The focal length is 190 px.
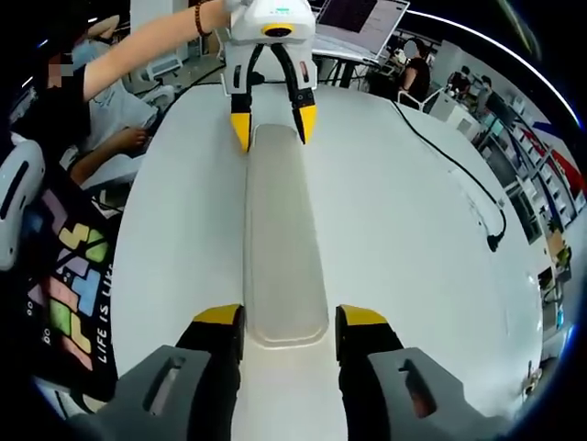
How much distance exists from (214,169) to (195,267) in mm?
121

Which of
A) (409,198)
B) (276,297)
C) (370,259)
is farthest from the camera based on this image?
(409,198)

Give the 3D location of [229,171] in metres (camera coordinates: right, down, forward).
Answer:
(-0.073, -0.058, 0.217)

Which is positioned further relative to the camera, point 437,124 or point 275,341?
point 437,124

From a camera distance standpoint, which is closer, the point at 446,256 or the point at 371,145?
the point at 446,256

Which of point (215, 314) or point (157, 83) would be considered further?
point (157, 83)

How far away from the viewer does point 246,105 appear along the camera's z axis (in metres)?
0.174

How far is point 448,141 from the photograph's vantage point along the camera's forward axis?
1.462ft

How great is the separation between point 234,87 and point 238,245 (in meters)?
0.162

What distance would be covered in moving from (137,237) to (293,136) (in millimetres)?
209

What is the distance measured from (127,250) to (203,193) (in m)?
0.107

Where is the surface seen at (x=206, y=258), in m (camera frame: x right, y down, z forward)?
(-0.076, 0.034, 0.160)

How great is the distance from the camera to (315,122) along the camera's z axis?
306 millimetres

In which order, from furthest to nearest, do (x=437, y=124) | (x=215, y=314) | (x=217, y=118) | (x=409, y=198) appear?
1. (x=437, y=124)
2. (x=217, y=118)
3. (x=409, y=198)
4. (x=215, y=314)

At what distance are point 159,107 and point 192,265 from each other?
2.815ft

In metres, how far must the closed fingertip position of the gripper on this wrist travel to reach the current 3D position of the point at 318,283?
0.018

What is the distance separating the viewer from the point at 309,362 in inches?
4.95

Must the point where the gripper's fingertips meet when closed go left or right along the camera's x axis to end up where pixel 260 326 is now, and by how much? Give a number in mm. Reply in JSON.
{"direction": "left", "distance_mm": 29}

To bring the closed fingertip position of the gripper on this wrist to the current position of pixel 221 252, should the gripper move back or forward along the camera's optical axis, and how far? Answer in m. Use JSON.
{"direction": "forward", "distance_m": 0.037}

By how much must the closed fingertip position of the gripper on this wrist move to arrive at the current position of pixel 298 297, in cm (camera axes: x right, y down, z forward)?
(-0.7, -0.8, -1.5)

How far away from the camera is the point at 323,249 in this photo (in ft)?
0.597

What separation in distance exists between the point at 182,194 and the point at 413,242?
278 millimetres

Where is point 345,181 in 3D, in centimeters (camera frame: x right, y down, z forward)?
(6.8, -4.9, 23.6)

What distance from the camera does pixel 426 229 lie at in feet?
0.718

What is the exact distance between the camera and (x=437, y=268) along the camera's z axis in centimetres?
18.9

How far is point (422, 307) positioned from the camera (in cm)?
16.0

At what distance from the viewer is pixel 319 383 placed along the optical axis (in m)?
0.116
